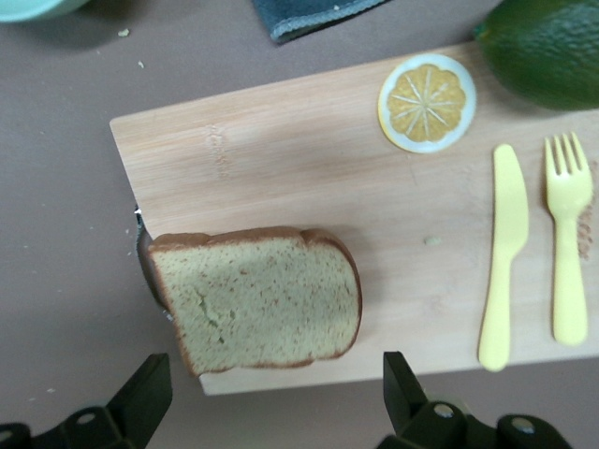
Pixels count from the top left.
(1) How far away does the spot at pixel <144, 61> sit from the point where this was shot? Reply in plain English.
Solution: 9.3in.
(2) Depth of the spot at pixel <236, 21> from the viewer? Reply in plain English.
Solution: Around 8.8in.
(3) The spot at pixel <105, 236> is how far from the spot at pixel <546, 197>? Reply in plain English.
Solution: Looks like 12.6in.
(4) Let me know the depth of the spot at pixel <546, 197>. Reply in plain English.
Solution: 9.3in or so.
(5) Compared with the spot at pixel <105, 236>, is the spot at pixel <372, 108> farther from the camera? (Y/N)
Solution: N.
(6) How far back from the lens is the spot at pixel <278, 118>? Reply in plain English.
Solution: Close to 9.2in.
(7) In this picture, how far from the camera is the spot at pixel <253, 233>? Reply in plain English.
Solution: I'd say 10.1in.
